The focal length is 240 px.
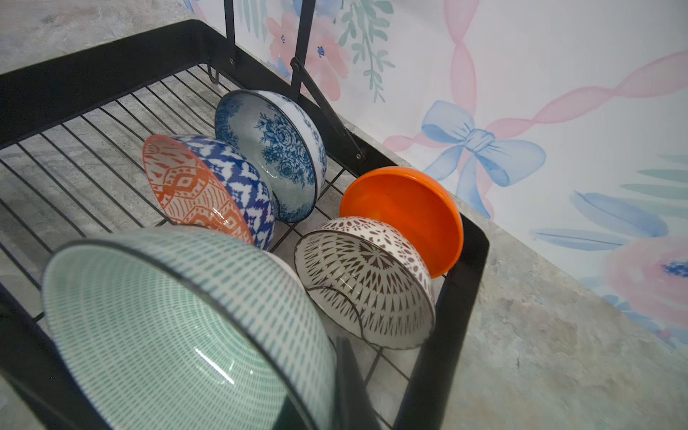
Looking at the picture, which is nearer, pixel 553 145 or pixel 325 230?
pixel 325 230

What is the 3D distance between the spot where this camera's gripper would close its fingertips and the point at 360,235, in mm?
69

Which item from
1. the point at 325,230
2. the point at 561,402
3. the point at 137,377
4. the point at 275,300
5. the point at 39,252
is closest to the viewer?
the point at 275,300

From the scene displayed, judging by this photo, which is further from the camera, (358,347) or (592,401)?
(592,401)

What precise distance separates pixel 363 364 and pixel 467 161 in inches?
10.68

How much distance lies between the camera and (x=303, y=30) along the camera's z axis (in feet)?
0.701

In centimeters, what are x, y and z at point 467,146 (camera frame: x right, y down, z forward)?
(18.3, -8.4, 31.1)

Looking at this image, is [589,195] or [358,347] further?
[589,195]

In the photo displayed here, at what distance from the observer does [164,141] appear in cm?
16.0

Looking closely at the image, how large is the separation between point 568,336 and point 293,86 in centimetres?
42.2

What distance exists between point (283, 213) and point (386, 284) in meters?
0.119

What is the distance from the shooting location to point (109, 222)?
226 mm

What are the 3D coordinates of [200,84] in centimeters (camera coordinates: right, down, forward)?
(-17.4, -17.0, 33.5)

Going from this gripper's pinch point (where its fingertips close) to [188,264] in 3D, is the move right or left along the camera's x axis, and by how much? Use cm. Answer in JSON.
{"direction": "left", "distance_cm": 3.1}

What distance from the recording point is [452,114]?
0.299 meters

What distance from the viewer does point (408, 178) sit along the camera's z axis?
192 mm

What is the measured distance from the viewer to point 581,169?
0.262 metres

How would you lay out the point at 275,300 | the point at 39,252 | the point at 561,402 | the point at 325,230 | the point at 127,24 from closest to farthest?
the point at 275,300
the point at 325,230
the point at 39,252
the point at 561,402
the point at 127,24

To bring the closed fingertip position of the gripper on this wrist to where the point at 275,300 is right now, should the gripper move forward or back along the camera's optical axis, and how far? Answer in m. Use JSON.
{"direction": "back", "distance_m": 0.032}

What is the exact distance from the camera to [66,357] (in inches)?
3.83

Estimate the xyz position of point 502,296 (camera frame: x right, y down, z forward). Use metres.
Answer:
(0.216, 0.094, 0.292)

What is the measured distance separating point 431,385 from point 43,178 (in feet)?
1.258

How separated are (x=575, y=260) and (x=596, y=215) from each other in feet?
0.241

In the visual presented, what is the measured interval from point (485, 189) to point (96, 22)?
1.955 ft

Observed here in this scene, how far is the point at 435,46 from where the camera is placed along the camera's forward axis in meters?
0.267

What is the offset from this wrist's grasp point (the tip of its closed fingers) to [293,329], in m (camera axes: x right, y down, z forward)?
(-0.007, -0.023, -0.032)

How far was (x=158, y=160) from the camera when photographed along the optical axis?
18.4 centimetres
